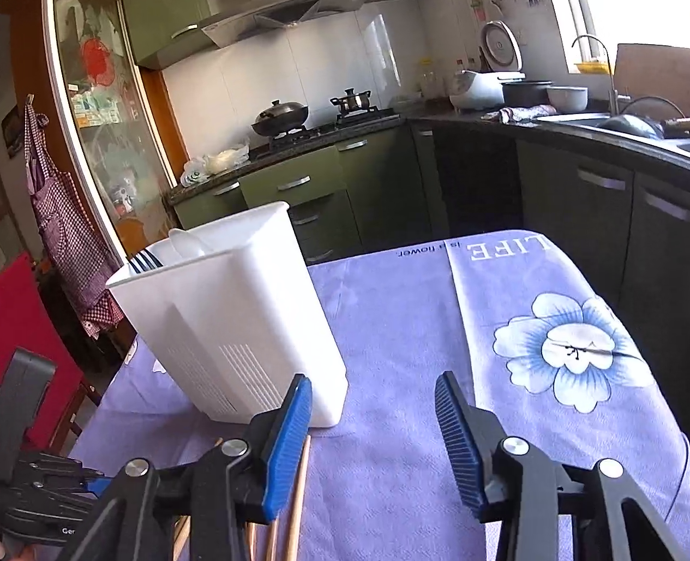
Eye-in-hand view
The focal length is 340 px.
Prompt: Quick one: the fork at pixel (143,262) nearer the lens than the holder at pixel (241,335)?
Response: Nope.

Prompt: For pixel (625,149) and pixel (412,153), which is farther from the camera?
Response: Pixel (412,153).

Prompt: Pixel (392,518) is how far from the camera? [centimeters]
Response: 16.6 centimeters.

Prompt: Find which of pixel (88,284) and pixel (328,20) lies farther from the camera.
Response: Pixel (328,20).

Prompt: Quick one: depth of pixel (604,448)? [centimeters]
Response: 14.9 centimeters.

